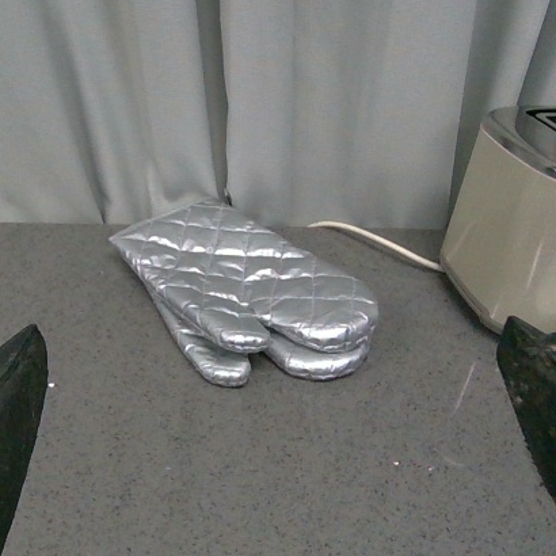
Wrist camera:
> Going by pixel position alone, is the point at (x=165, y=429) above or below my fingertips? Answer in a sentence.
In the picture, the point at (x=165, y=429) is below the fingertips.
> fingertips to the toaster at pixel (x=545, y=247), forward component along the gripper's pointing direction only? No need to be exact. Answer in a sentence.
I'd say 300 millimetres.
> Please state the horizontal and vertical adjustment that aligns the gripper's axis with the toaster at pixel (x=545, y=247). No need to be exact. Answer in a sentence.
Move the gripper 262 millimetres to the right and 161 millimetres down.
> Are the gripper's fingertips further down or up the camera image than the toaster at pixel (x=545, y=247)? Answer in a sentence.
In the camera image, the gripper's fingertips appear further down.
